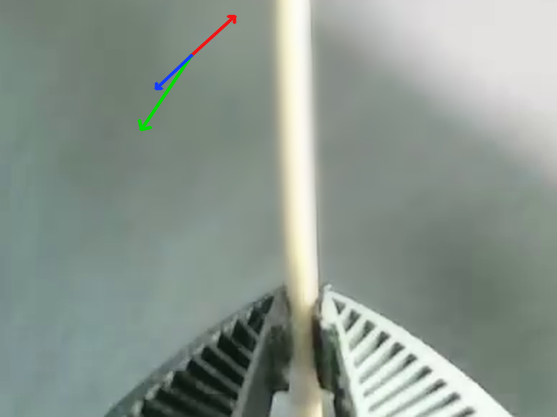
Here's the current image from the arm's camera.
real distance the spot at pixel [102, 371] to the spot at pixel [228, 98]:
0.182 m
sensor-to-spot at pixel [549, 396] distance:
0.338 m
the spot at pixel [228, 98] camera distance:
0.416 m
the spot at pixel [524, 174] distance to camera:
0.406 m
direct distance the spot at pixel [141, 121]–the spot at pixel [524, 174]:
0.242 m
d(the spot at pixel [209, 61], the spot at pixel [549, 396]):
0.287 m
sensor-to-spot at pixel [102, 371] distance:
0.330 m
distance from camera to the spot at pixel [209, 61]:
0.428 m
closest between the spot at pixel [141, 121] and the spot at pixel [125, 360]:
the spot at pixel [125, 360]
